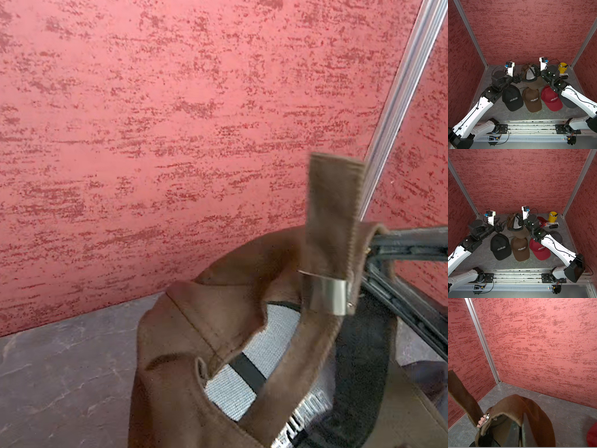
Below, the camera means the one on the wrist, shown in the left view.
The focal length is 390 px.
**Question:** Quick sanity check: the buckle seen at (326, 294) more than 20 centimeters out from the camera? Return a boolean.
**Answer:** False

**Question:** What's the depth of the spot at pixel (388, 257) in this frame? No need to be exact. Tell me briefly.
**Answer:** About 18 centimeters from the camera.

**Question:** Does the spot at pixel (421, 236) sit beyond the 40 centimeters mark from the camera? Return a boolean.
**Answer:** False

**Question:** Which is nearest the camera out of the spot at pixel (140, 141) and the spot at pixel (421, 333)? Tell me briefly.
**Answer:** It looks like the spot at pixel (421, 333) is nearer.

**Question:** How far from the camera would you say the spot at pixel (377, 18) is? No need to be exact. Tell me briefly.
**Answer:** Depth: 67 centimeters.

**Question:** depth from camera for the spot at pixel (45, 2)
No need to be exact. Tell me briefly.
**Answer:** 42 centimeters, roughly.

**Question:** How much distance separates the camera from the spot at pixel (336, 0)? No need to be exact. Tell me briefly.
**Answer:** Roughly 61 centimeters from the viewpoint.

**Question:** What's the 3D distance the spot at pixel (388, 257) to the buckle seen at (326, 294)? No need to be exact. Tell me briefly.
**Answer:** Roughly 5 centimeters in a straight line.

